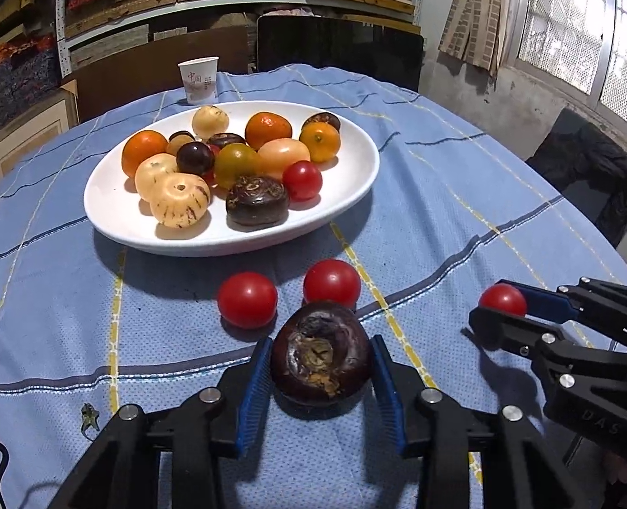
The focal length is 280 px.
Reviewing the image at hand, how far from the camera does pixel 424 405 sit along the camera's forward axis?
2.67 inches

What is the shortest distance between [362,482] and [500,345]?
3.67 inches

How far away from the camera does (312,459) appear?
0.10 m

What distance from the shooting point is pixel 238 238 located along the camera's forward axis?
13.4 centimetres

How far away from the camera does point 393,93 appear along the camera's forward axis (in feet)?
1.61

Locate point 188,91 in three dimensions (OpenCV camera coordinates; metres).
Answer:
(-0.221, -0.293, 0.397)

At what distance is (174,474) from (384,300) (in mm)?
141

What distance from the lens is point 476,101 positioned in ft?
3.94

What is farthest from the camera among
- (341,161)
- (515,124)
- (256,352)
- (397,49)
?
(397,49)

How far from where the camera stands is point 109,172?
0.654 ft

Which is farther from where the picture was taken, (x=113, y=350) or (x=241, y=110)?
(x=241, y=110)

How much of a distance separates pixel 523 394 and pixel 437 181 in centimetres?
21.0

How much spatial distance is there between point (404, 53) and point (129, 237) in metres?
1.75

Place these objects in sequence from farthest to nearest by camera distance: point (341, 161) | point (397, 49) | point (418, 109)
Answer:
point (397, 49), point (418, 109), point (341, 161)

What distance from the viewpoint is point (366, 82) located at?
53.2cm

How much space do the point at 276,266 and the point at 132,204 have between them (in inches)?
5.54

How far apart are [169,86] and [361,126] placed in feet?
3.66

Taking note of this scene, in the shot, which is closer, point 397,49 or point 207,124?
point 207,124

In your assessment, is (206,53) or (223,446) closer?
(223,446)

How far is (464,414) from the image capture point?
6.2 cm

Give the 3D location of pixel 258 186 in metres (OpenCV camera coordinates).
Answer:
(-0.036, -0.044, 0.176)

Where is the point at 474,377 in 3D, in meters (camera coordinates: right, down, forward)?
(0.090, 0.067, 0.125)

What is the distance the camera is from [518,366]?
126 millimetres
